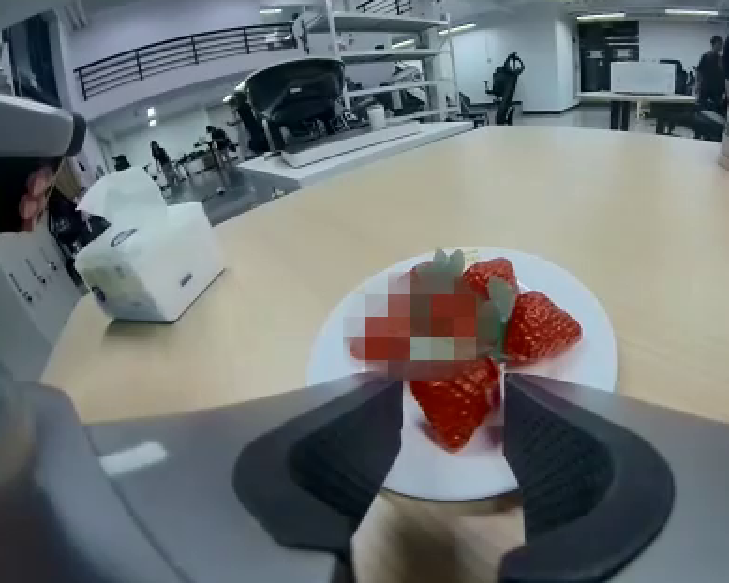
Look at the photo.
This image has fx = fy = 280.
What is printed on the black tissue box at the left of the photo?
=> The tissue box at the left is mainly white, not black.
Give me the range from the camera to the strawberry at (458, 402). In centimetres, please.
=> about 11.3 cm
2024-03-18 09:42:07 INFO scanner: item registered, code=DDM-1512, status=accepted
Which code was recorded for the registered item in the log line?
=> The recorded code was DDM-1512.
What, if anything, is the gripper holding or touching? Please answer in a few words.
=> Apparently nothing; its jaws are open.
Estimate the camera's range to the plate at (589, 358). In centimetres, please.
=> about 9.8 cm
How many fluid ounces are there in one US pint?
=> There are 16 US fluid ounces in one US pint.
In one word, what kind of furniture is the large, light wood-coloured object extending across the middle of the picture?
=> Table
